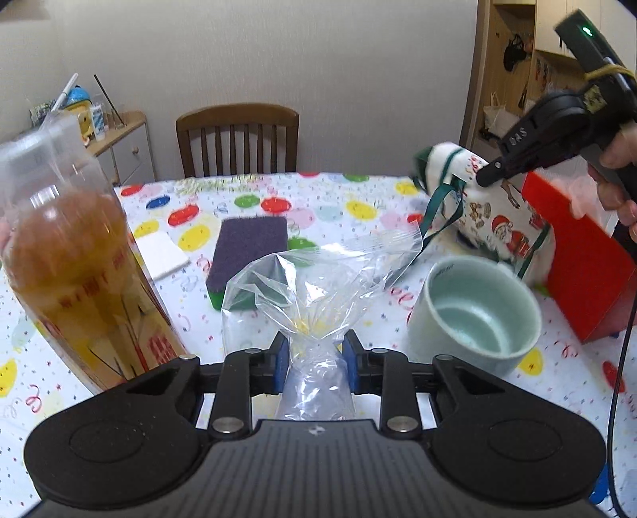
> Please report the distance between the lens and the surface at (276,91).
about 36.6in
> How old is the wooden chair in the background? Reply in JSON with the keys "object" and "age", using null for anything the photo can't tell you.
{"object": "wooden chair", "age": null}
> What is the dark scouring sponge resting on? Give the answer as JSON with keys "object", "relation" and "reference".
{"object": "sponge", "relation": "on", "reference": "tablecloth"}
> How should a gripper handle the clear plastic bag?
Pinch it gently at the gathered part so the thin plastic doesn't tear.
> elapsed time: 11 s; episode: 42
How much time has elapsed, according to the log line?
The elapsed time is 11 s.
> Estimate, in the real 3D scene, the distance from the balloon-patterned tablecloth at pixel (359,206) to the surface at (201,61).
about 34.6in
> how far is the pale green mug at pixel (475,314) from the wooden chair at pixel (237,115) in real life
about 39.0in
